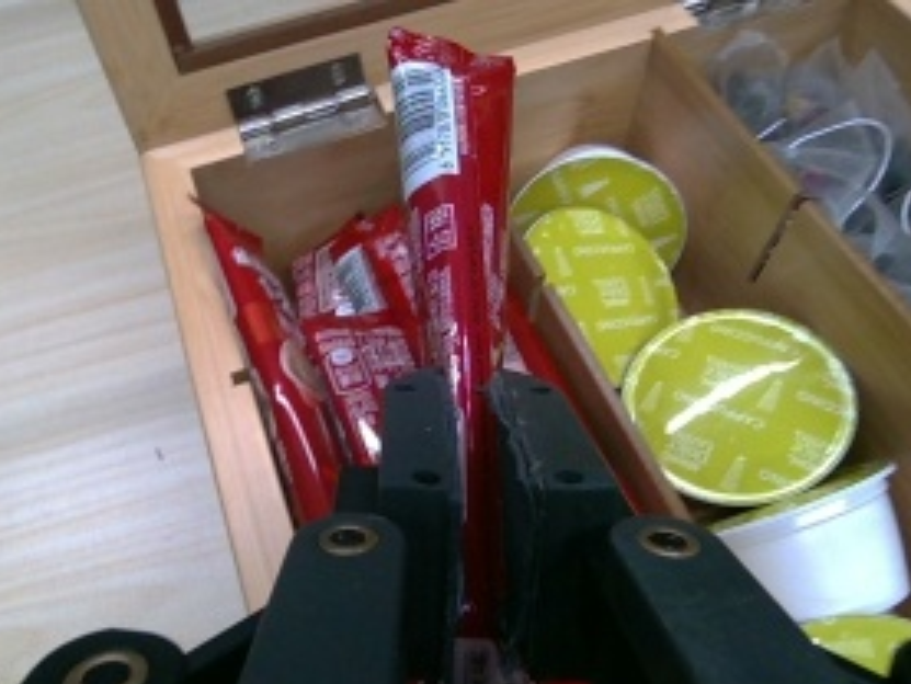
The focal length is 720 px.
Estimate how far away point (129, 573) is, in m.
0.209
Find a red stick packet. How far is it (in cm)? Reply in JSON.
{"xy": [268, 320], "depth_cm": 15.4}
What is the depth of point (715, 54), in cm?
21.0
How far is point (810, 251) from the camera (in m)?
0.172
